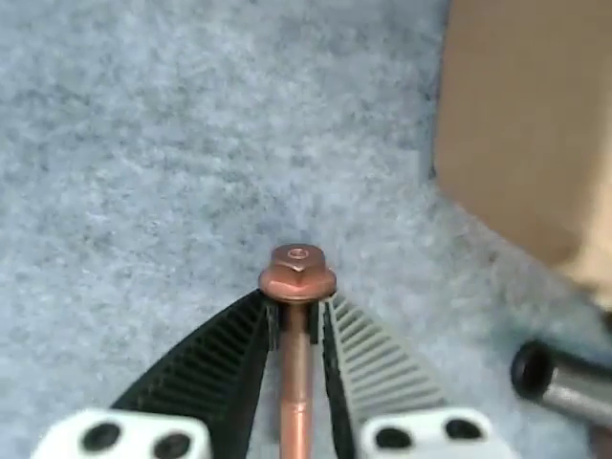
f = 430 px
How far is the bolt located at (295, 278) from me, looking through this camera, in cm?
11cm.
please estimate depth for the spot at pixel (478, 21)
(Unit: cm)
8cm.
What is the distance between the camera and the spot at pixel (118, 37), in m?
0.11m.
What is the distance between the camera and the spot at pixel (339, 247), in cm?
12cm.
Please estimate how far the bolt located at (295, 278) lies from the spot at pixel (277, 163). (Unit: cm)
3cm.
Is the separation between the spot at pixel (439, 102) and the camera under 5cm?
No.
